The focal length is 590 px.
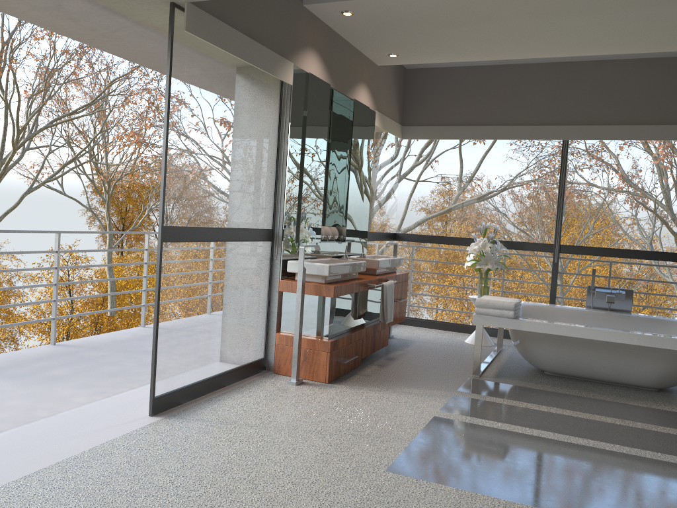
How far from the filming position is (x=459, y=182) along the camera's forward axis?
18.4 m

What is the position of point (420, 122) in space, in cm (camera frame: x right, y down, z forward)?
(95, -145, 679)

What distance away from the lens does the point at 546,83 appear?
624 cm

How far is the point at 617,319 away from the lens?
17.5ft

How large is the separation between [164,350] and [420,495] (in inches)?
191

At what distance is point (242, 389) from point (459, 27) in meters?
3.25

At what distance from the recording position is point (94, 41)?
13.4 ft

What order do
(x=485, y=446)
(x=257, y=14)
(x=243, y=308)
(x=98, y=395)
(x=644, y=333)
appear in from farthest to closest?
1. (x=243, y=308)
2. (x=644, y=333)
3. (x=257, y=14)
4. (x=98, y=395)
5. (x=485, y=446)

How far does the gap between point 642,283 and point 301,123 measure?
31435 mm

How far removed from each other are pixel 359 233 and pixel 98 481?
3.69 meters

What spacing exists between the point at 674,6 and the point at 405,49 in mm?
2183

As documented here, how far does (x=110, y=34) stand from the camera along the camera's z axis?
3892mm

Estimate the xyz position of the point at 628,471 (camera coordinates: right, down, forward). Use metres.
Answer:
(1.48, 1.14, 2.99)

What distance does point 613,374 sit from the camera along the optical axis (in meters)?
4.62

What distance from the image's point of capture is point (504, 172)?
332 inches

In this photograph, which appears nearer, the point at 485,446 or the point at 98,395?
the point at 485,446

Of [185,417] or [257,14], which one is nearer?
[185,417]

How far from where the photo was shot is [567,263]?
116ft

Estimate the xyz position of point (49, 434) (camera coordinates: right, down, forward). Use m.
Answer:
(-1.46, 0.94, 2.97)

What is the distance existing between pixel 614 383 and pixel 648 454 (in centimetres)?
158

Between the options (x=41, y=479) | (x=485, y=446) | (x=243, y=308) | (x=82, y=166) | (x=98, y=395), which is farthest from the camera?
(x=82, y=166)

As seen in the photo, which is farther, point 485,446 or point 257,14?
point 257,14

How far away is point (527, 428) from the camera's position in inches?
139
